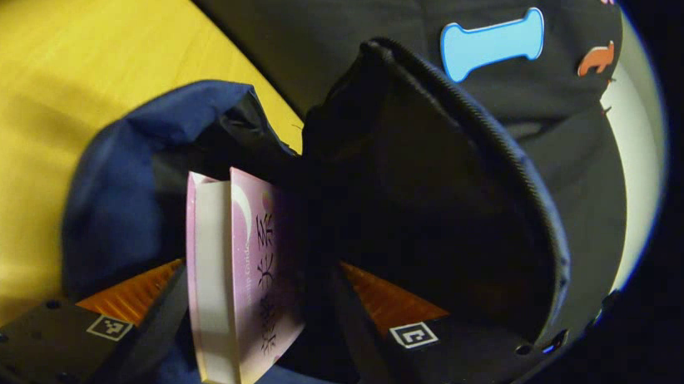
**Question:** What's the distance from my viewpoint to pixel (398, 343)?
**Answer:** 2.9 inches

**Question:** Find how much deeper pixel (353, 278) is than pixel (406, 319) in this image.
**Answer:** 1.4 inches

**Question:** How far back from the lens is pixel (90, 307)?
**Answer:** 2.3 inches

